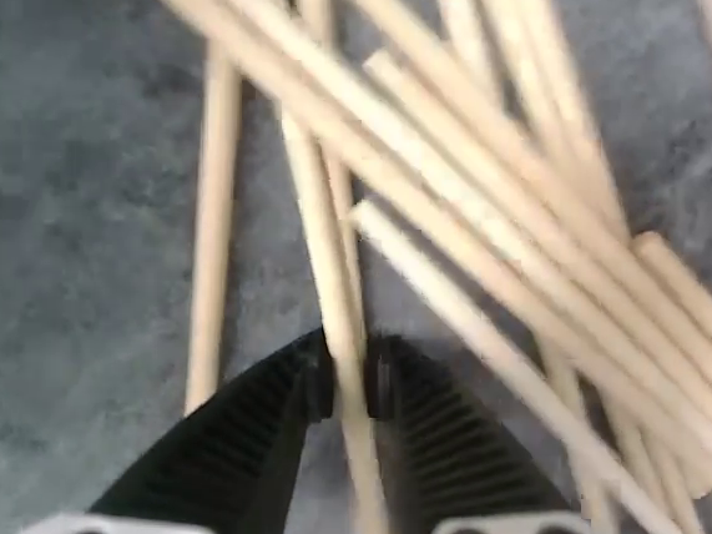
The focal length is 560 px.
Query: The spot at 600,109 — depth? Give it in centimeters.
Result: 12.0
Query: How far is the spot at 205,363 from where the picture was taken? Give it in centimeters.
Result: 12.6
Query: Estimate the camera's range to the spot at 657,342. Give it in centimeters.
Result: 12.7
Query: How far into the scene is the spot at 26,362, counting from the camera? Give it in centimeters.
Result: 12.6
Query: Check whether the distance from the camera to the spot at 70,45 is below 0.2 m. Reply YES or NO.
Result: YES
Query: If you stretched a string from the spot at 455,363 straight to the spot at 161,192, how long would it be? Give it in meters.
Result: 0.077
